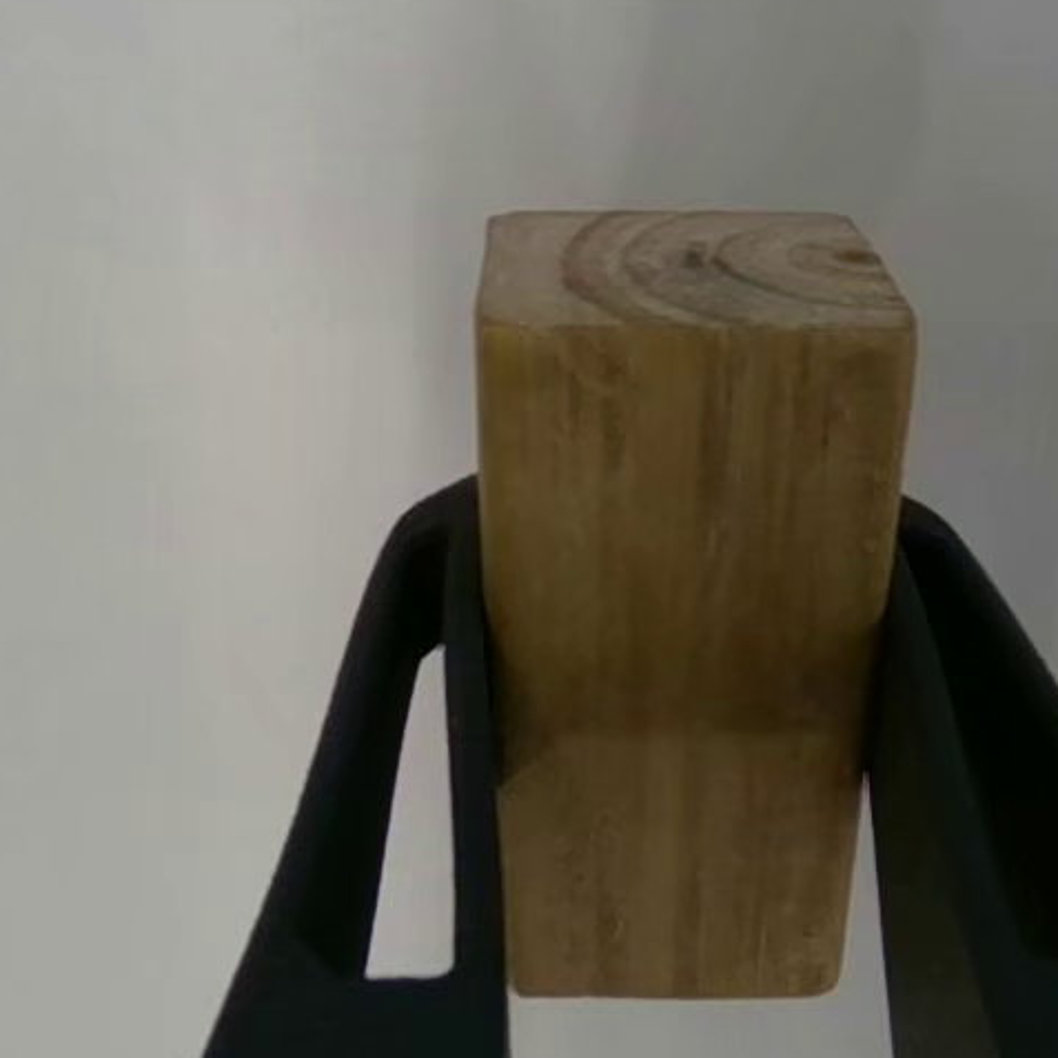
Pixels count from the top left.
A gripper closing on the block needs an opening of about 0.030 metres.
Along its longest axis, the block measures 0.067 metres.
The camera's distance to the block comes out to 0.101 metres.
